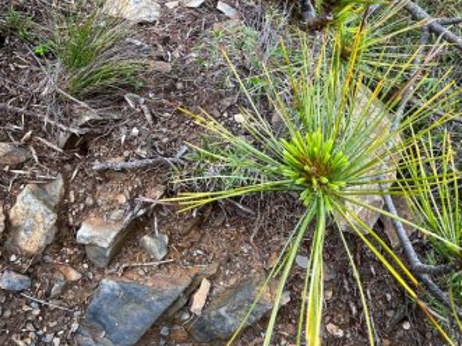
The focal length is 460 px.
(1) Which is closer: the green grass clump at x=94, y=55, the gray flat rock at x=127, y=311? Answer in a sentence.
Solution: The gray flat rock is nearer the lens.
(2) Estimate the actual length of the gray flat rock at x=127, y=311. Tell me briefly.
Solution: Estimated 26.5 cm.
